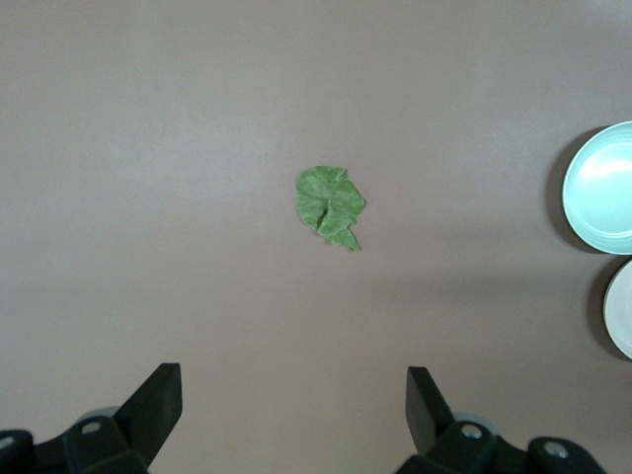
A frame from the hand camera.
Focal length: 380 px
**Depth to the lettuce near <331, 206>, please. In millimeters, please.**
602

**Let me know the depth of the surface at <183, 291>. In millimeters, please.**
639

**Tell me which of the surface at <73, 264> and the surface at <165, 382> is more distant from the lens.**
surface at <73, 264>

**The surface at <117, 441> and the lettuce near <331, 206>: distance (millimeters)?**
516

**Depth estimate for the surface at <277, 412>, please. In millimeters, please.**
662

**closer to camera: the surface at <117, 441> or the surface at <376, 263>?**
surface at <117, 441>

**Checking: how far is the surface at <78, 98> from my camera right now (millimeters)?**
601

**What's the as-the-crow-flies distance from the surface at <165, 382> to the surface at <78, 98> (millimeters)?**
632

